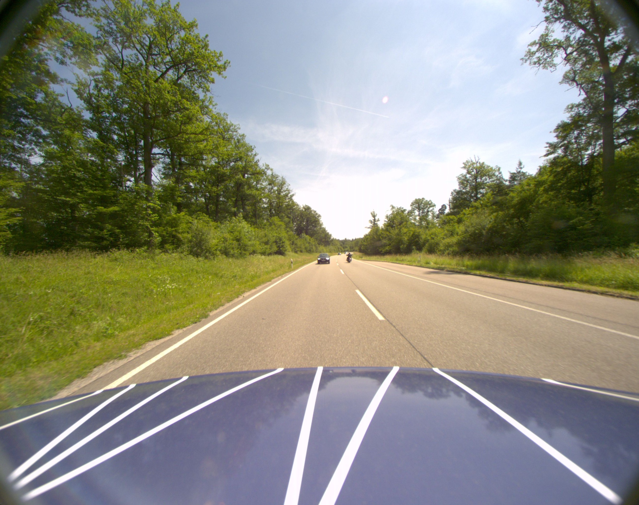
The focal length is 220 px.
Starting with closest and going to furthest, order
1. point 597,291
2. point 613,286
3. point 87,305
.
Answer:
point 87,305, point 597,291, point 613,286

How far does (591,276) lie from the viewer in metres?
9.92

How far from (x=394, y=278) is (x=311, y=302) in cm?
754

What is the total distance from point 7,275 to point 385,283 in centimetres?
1409

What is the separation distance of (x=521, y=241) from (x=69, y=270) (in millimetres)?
28919

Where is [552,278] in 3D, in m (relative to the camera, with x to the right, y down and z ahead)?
(11.81, 1.17, 11.44)

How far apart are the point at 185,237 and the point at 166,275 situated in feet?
30.7

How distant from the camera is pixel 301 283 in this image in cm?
1266

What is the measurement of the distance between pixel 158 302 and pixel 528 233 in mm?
25196

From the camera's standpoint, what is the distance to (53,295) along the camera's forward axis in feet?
22.9

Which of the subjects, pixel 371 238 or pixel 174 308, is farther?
pixel 371 238

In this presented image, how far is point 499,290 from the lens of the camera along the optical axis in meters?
8.92

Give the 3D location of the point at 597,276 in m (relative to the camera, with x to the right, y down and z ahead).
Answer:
(11.99, 0.92, 9.72)

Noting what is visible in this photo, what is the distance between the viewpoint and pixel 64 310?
245 inches

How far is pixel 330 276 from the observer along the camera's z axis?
51.7 ft

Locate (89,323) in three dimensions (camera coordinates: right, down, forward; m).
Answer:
(-6.29, 1.86, 6.10)

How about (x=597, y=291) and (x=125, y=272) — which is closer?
(x=597, y=291)

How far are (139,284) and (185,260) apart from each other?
7184mm

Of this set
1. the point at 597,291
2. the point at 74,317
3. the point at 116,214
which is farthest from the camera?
the point at 116,214

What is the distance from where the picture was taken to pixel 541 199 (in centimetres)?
1934

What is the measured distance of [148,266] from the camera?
12437 millimetres

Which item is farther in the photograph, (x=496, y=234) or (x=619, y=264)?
(x=496, y=234)

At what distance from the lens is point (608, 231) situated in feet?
48.3
